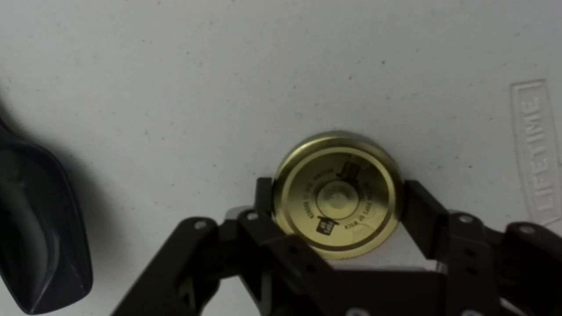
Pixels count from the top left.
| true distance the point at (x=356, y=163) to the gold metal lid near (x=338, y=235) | 3.7 cm. |
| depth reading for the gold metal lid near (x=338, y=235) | 15.8 cm. |
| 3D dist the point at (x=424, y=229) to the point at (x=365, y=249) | 3.2 cm. |
